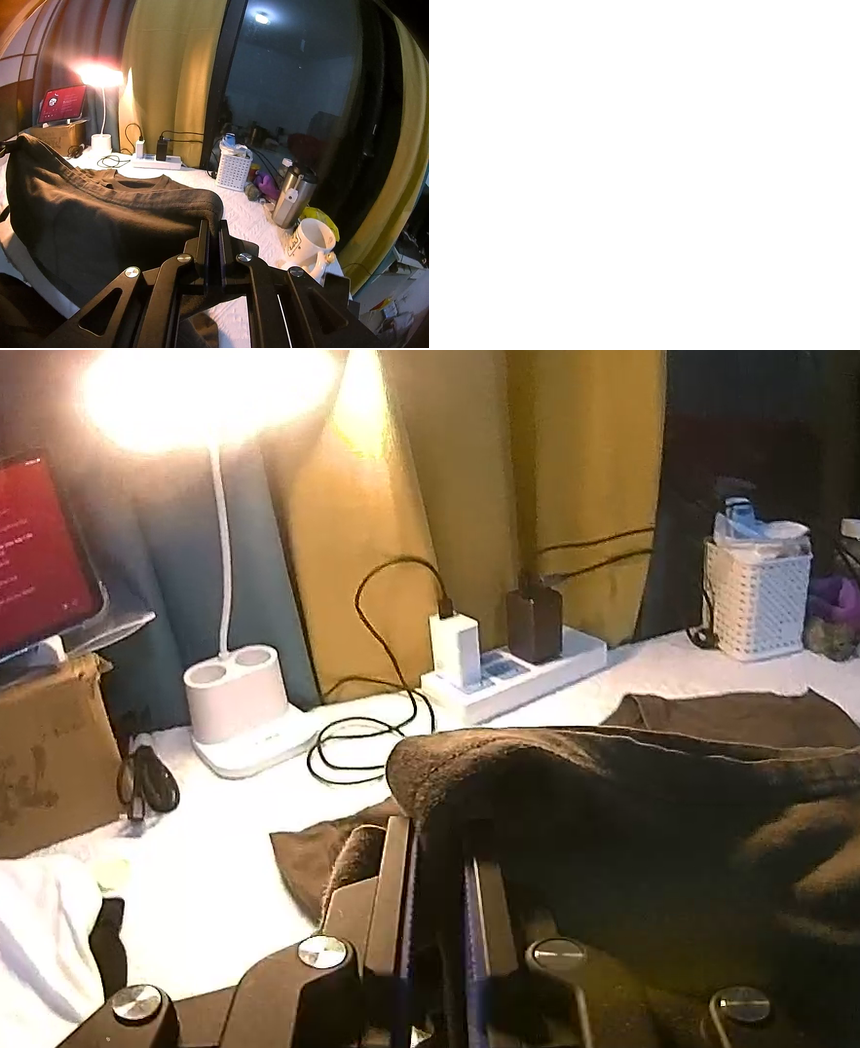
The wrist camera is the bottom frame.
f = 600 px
<question>From the camera, how far is the lit desk lamp at (239, 694) (m)? No need to be exact. Format: JSON</question>
<answer>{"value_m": 0.51}</answer>
<question>How far back from the lens is the surface at (332, 818) (m)? No need to be exact. Format: JSON</question>
<answer>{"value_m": 0.41}</answer>
<question>Estimate the true distance between the white power strip at (512, 671) and the lit desk lamp at (239, 694). (Unit: m) No need to be exact. Format: JSON</question>
<answer>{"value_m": 0.25}</answer>
